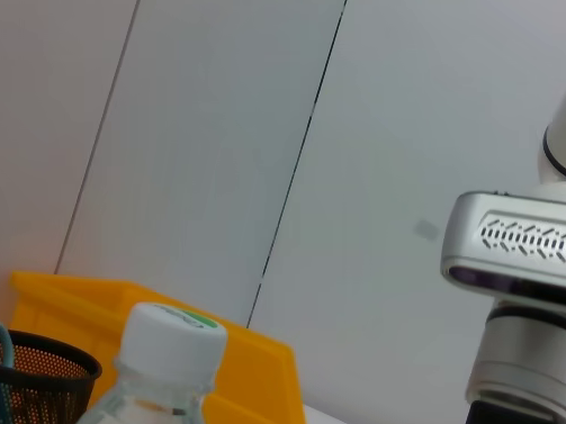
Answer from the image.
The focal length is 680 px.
Input: how far away is the spot at [467, 331] from the spot at [382, 260]
(in centimeters)
Output: Approx. 13.7 cm
Input: i need the depth for the spot at [259, 134]
(in centimeters)
Output: Approx. 85.2 cm
Input: Is the spot at [467, 331] less than 40 cm out from the lens?
Output: Nope
Input: Quick one: depth of the spot at [521, 187]? (in centimeters)
Output: Approx. 86.5 cm
Input: Tell me if the spot at [228, 110] is farther away than the spot at [382, 260].
Output: Nope
Input: Depth reading at the spot at [460, 45]? (in centimeters)
Output: Approx. 90.2 cm
Input: Depth to the spot at [73, 232], please. (in centimeters)
Output: Approx. 60.0 cm
